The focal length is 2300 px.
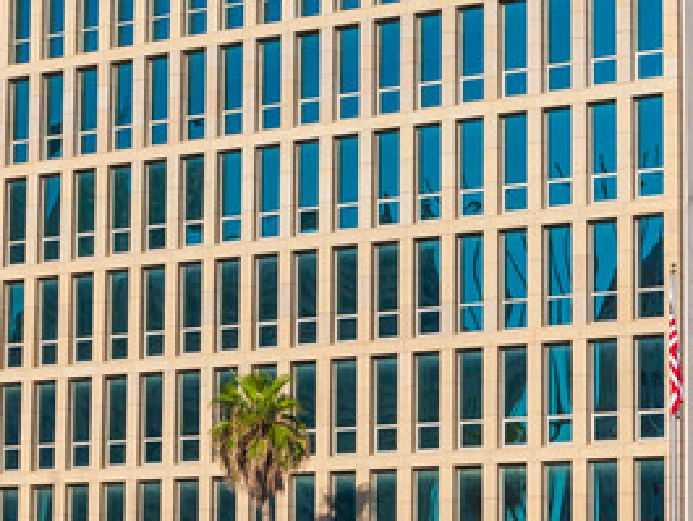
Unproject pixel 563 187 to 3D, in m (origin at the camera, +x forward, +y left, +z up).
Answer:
(70.20, -6.48, 2.18)

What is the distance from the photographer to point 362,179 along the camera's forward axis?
7373cm

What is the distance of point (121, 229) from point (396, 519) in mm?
14626

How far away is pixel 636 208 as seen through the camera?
225 ft

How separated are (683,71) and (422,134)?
8823 mm

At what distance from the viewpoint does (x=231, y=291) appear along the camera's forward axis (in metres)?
76.2

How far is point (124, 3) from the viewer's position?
261ft

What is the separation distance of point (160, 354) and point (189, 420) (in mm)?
2608

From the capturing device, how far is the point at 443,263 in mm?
72142

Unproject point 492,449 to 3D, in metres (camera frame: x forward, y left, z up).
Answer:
(70.30, -4.43, -5.72)

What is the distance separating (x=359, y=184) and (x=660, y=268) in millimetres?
10720

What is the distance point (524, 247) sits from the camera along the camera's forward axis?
70760 mm

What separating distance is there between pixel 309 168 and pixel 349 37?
4.37 m

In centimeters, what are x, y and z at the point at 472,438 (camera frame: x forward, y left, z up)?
(7101, -384, -546)

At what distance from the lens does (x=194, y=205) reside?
76.9 meters

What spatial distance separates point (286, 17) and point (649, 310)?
53.4 feet

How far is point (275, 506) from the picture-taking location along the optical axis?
243ft

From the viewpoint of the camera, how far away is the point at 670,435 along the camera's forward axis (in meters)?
55.8
